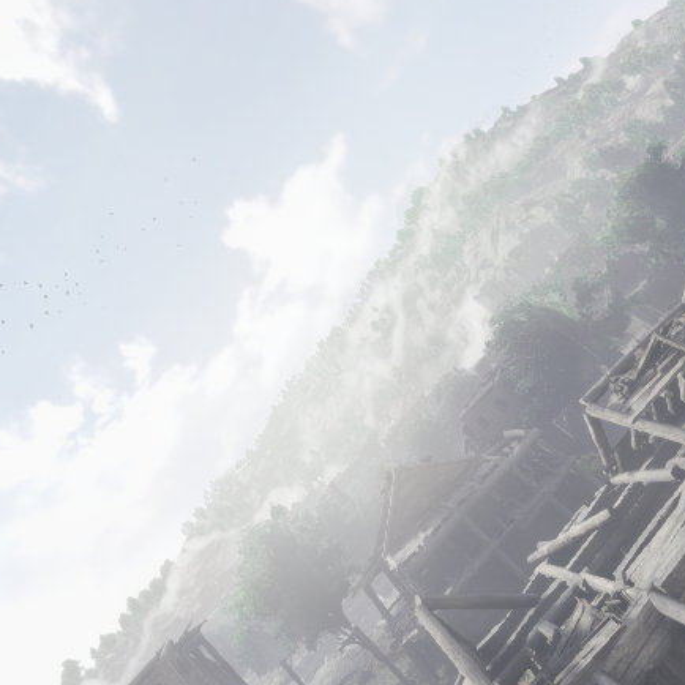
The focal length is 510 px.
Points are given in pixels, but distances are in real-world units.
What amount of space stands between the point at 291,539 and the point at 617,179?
132 ft

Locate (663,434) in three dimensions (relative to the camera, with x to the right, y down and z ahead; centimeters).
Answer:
(953, 274, 1684)

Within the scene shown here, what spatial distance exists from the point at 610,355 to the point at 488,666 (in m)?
23.9

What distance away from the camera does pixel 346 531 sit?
253ft

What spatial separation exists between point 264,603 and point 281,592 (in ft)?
5.60

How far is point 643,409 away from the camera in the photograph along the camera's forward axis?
17.1m

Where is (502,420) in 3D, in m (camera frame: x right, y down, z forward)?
(12.06, 5.97, 41.49)

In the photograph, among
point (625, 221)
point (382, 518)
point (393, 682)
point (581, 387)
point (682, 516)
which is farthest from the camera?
point (625, 221)

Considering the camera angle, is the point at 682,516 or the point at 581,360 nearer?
the point at 682,516

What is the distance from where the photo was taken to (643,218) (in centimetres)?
4512

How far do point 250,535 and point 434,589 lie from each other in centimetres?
1606

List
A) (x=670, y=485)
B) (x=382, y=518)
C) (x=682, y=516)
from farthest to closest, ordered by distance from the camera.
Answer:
1. (x=382, y=518)
2. (x=670, y=485)
3. (x=682, y=516)

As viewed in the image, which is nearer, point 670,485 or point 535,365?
point 670,485

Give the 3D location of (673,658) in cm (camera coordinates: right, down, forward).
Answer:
(740, 718, 1299)

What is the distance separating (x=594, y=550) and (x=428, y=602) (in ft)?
21.0

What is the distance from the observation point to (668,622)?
13.2m

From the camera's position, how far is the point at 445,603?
18237mm

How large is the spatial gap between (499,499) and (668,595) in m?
26.0

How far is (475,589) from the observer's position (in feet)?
99.9

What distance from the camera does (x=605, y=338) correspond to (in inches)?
1361

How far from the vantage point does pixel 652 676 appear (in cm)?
1286

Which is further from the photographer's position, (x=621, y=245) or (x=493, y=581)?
(x=621, y=245)

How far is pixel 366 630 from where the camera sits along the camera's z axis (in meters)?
64.0
